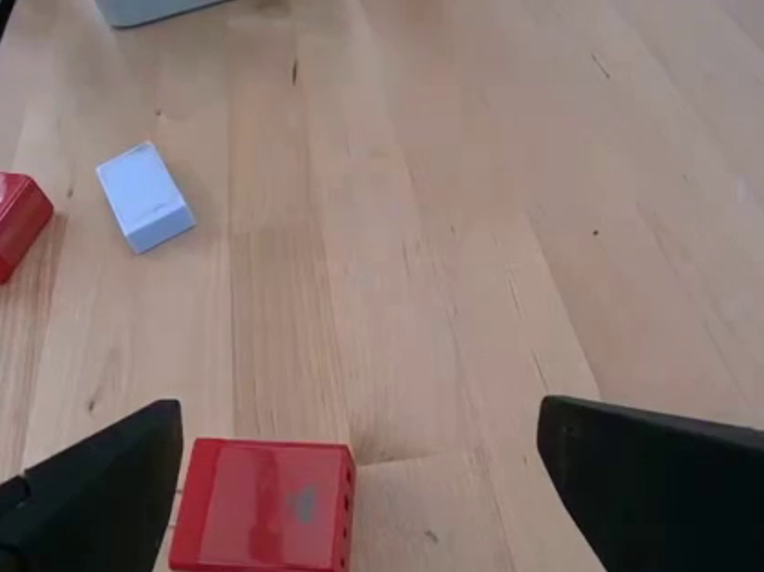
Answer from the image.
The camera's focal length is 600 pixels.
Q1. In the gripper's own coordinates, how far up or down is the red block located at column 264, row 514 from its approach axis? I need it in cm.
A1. Down 6.9cm.

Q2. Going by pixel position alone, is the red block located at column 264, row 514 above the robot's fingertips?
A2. No.

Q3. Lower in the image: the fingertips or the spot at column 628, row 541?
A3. The spot at column 628, row 541.

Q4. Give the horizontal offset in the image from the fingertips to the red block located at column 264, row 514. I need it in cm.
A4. Left 2.7cm.

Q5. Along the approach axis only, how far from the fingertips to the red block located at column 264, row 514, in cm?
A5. 6.2cm.

